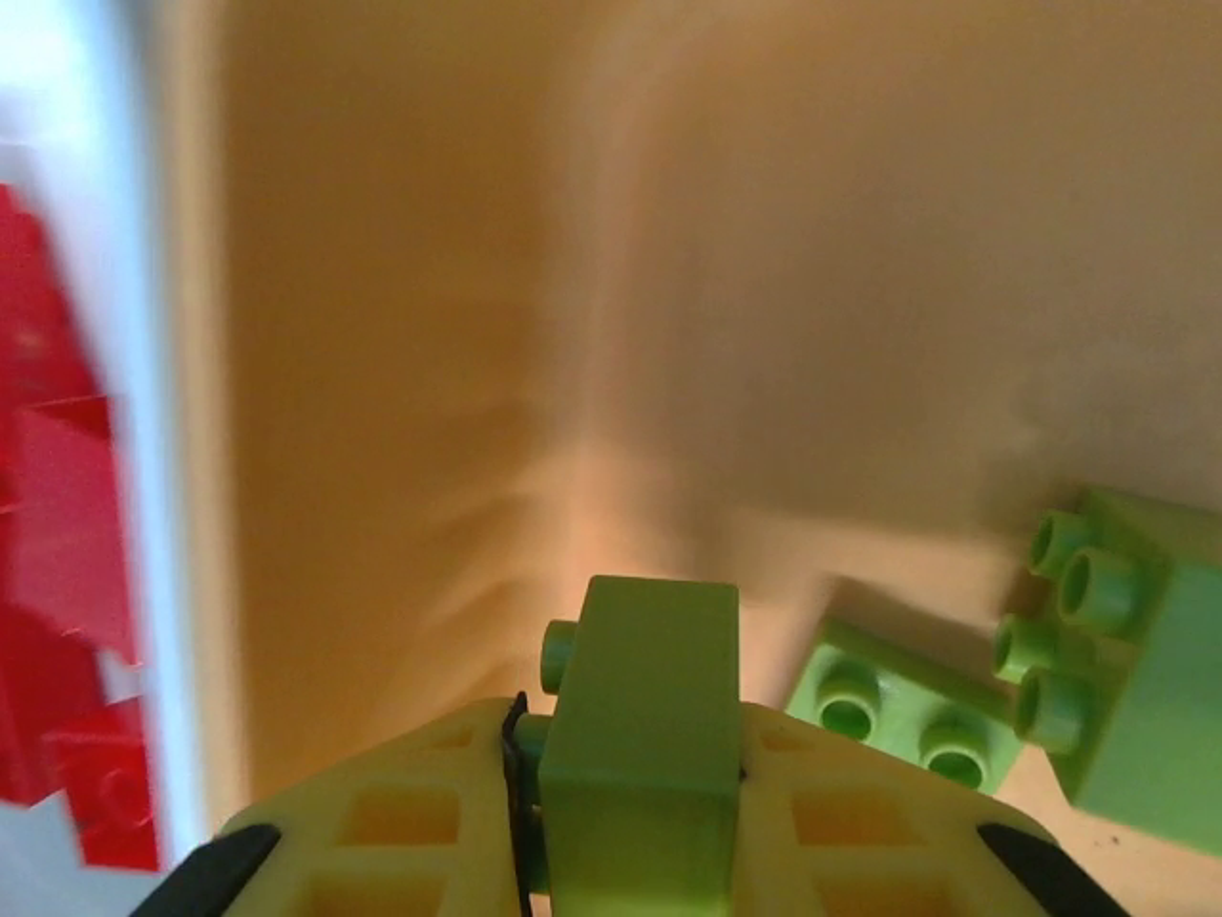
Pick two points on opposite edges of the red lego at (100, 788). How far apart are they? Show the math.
True span ≈ 3.3 cm
Opposite edges: (91, 714), (111, 866)
Span in the image = √((111 - 91)² + (866 - 714)²) = 153 px
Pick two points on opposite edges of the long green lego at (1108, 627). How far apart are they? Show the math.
True span ≈ 4.1 cm
Opposite edges: (1108, 491), (1108, 816)
Span in the image = 816 - 491 = 325 px
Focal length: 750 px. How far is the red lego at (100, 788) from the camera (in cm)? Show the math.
Distance = focal length · true span / span in the image = 750 · 3.3 / 153 = 16.2 cm
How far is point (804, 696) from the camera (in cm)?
11.7
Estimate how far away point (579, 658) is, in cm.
8.6
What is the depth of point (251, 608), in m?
0.079
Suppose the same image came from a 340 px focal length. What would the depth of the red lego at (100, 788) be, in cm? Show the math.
Distance = focal length · true span / span in the image = 340 · 3.3 / 153 = 7.3 cm
